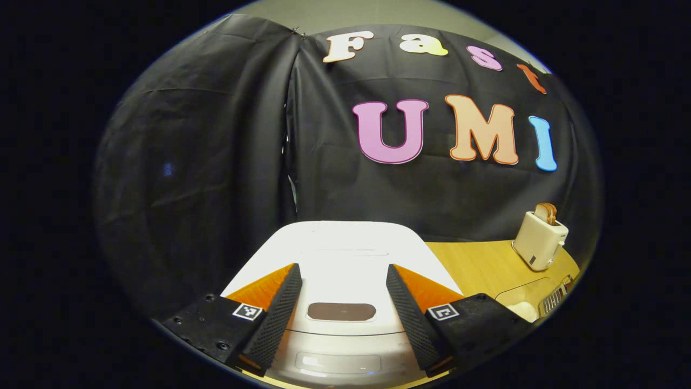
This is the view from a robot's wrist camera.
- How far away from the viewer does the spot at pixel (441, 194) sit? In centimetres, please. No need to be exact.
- I'd say 58 cm.
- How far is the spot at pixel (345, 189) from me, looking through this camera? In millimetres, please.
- 671 mm from the camera.
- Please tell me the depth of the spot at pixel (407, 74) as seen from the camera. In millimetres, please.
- That's 482 mm.
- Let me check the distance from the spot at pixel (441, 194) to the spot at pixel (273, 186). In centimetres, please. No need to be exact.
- It comes to 63 cm.
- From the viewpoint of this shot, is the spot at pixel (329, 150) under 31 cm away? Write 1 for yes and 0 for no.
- 0
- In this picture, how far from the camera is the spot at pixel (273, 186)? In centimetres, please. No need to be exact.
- I'd say 61 cm.
